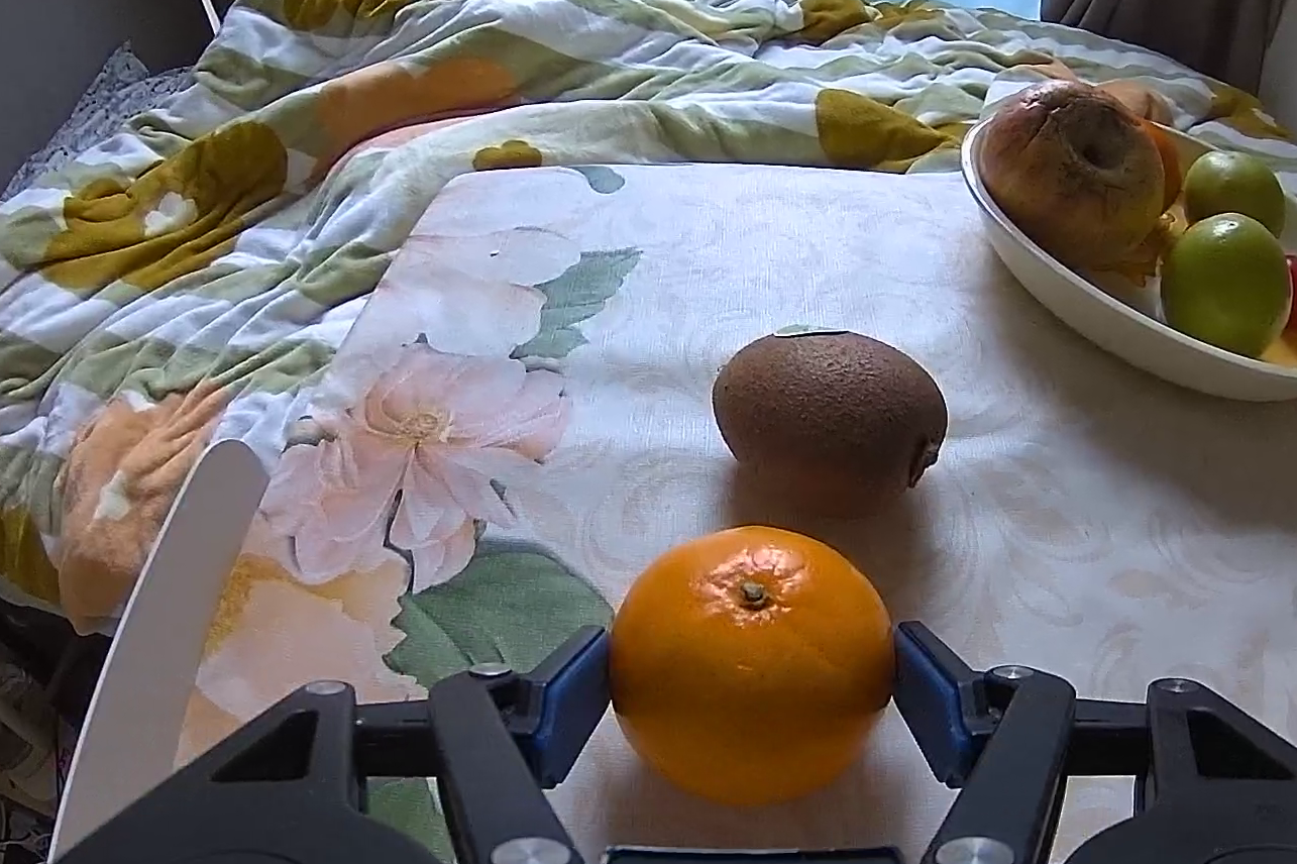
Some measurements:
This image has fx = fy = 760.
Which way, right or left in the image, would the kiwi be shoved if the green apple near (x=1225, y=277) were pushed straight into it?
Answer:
Left.
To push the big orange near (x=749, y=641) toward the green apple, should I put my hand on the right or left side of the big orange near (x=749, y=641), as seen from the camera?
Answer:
Left.
